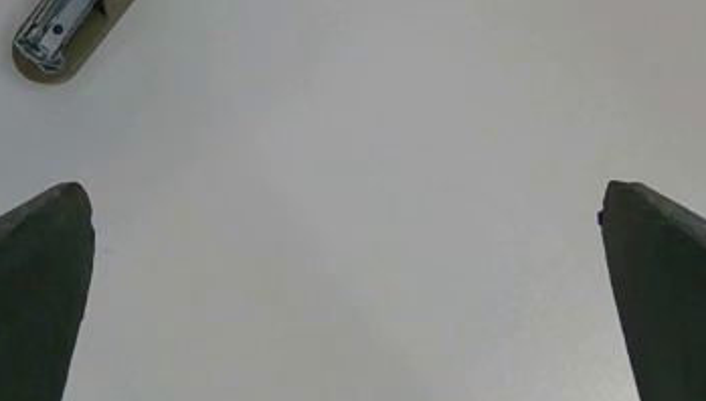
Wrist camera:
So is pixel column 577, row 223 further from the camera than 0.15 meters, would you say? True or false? True
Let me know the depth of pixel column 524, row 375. 0.339 meters
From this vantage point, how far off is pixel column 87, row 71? 0.345 meters
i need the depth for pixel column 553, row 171 0.337 meters
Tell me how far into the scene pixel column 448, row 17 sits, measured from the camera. 0.338 meters
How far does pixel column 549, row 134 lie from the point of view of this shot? 0.337 meters
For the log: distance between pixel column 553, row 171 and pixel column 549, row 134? 0.014 meters
